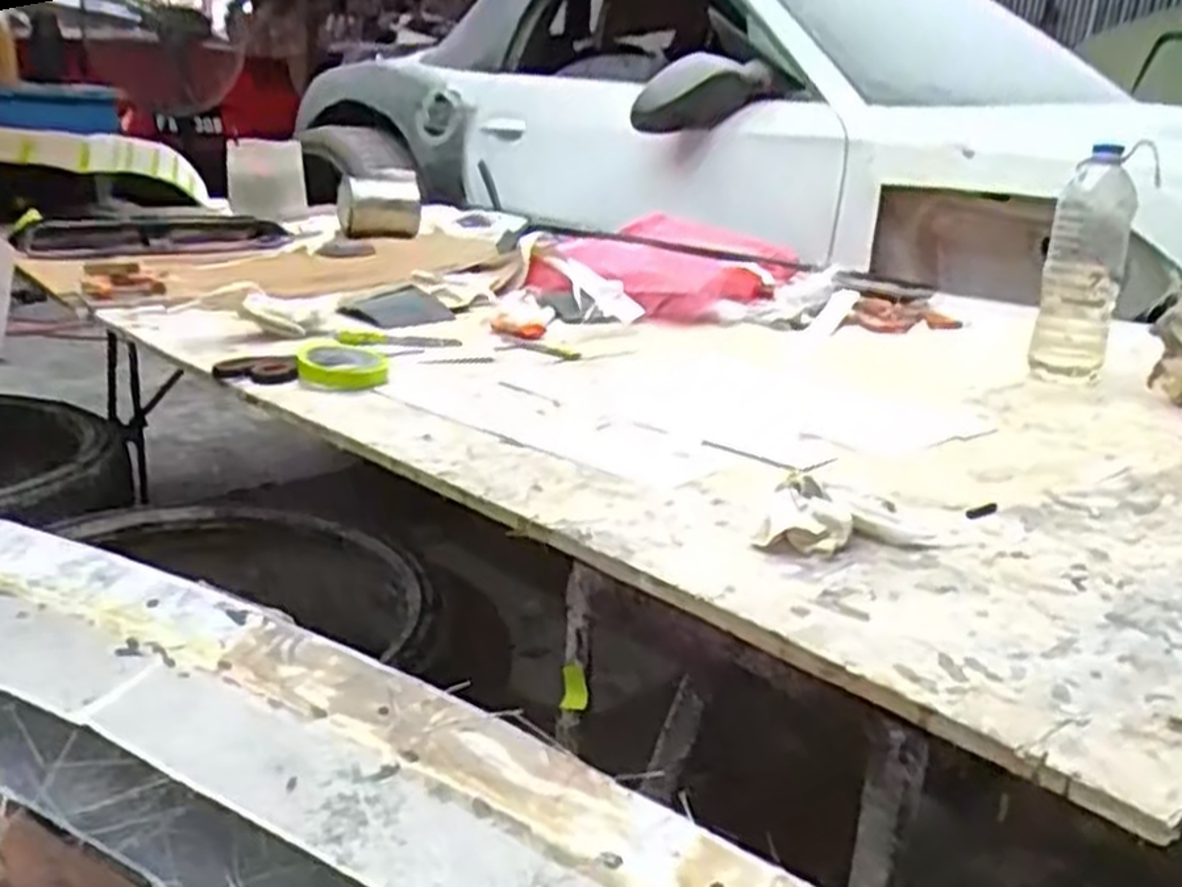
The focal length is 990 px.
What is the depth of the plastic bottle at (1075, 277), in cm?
110.2
